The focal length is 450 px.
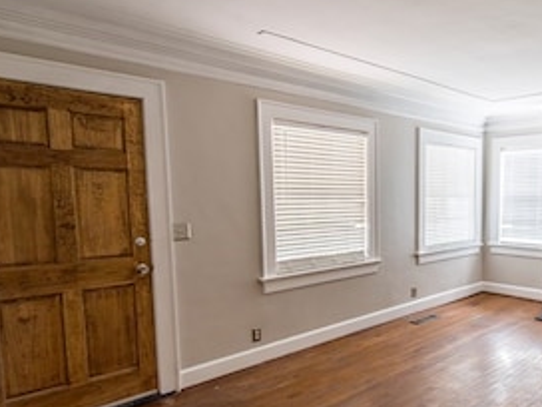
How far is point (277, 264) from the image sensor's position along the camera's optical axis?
4.12 m

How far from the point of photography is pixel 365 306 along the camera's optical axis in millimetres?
4680

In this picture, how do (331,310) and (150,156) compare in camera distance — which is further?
(331,310)

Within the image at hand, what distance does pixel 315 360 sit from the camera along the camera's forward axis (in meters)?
3.95

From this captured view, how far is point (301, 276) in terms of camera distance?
4.21 m

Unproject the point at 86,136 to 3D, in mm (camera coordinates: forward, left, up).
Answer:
(3377, 1059, 395)

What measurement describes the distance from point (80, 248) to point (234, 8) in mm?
1771

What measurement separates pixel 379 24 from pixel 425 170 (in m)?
2.58

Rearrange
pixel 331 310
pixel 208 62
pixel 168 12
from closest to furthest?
pixel 168 12, pixel 208 62, pixel 331 310

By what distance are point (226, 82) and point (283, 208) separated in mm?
1103

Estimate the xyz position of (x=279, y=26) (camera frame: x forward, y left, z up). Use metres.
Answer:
(3.16, -0.12, 1.13)

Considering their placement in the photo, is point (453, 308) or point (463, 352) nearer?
point (463, 352)

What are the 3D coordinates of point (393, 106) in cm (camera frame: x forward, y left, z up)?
(481, -135, 104)

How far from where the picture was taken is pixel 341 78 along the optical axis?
4.21 metres

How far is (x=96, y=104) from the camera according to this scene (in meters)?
3.40

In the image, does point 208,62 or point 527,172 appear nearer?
point 208,62

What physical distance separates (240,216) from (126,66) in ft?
4.18

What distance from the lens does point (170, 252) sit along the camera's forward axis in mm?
3616

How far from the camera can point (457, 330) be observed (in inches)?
173

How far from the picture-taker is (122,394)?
3.45 meters

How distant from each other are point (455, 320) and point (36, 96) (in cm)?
415

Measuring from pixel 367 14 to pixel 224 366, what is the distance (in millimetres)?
2807

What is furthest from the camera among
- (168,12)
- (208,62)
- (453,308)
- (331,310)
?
(453,308)
